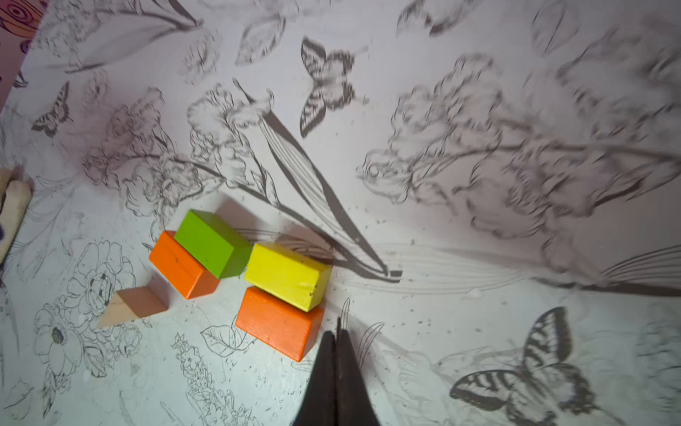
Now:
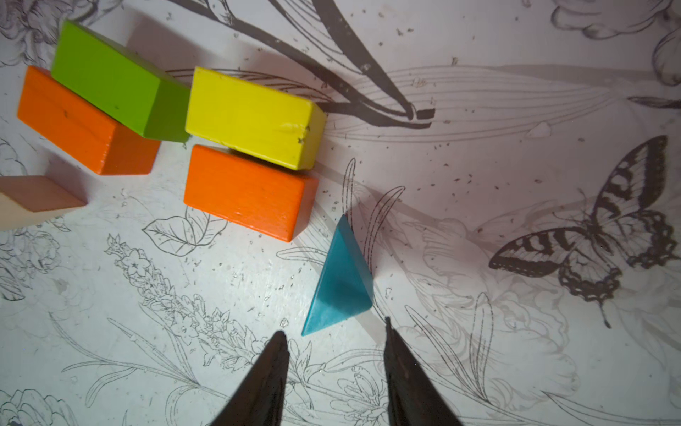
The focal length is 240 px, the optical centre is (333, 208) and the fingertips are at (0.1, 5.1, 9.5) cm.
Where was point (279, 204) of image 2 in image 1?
[295, 334]
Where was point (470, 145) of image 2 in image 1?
[427, 298]
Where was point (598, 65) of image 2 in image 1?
[506, 254]
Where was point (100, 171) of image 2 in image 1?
[187, 297]
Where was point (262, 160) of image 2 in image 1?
[286, 303]
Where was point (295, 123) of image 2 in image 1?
[308, 283]
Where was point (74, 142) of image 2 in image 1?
[175, 276]
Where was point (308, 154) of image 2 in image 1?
[316, 299]
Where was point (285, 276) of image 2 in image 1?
[296, 384]
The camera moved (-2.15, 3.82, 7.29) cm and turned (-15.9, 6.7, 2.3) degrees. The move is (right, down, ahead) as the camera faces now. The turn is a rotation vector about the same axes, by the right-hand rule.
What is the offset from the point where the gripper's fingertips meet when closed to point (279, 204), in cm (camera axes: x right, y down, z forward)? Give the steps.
Match in image 1: (295, 334)
Lens distortion: small, but non-square pixels can throw off triangulation
Estimated depth ≈ 11.8 cm
Right of the camera = (x - centre x) · depth / focal length = (279 - 333) · 11.8 / 240 = -2.7 cm
Down from the camera = (y - centre y) · depth / focal length = (204 - 208) · 11.8 / 240 = -0.2 cm
From the fingertips = (right, down, depth) - fingertips = (-2.7, -0.2, 11.8) - (0.1, 5.1, 9.5) = (-2.8, -5.3, 2.3) cm
Is that point where the fingertips would close? no
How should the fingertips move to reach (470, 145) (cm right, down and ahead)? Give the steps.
Match in image 1: (427, 298)
Lens distortion: small, but non-square pixels can throw off triangulation
Estimated depth ≈ 12.5 cm
Right of the camera ≈ 7.1 cm
Down from the camera ≈ -3.1 cm
From the fingertips = (right, down, depth) - fingertips = (7.1, -3.1, 12.5) - (0.1, 5.1, 9.5) = (7.0, -8.2, 3.0) cm
Is that point where the fingertips would close? no
